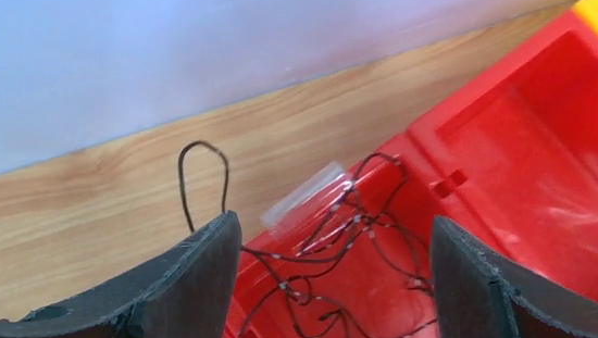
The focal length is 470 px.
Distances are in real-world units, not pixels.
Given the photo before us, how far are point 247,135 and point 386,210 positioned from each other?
10.3cm

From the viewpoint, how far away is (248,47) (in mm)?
260

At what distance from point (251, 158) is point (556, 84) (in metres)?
0.195

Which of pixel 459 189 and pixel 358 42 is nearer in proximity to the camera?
pixel 459 189

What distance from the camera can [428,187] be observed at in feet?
0.723

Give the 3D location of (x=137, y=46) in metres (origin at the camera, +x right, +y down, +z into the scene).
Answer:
(-0.076, -0.058, 0.228)

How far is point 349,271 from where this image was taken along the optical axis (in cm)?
28.5

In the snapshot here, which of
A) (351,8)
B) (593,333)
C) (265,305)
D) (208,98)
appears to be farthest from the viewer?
(208,98)

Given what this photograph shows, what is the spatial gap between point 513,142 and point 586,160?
0.155 feet

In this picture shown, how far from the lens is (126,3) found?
0.651ft

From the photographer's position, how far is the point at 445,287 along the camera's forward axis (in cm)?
12.4

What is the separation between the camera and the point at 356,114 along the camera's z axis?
12.39 inches

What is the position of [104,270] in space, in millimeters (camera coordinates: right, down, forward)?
(-116, 61, 292)

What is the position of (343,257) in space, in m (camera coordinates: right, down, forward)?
(0.028, 0.054, 0.287)

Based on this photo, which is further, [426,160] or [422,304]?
[422,304]

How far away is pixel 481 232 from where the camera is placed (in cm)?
21.6

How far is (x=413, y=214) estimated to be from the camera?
0.256m

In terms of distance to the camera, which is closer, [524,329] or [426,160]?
[524,329]

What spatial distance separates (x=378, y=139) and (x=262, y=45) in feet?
0.330

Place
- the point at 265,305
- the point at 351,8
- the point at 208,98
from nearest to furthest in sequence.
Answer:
the point at 351,8
the point at 265,305
the point at 208,98

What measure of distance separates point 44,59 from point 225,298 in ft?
0.493

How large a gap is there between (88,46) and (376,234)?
0.610ft

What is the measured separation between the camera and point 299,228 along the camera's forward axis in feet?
0.713
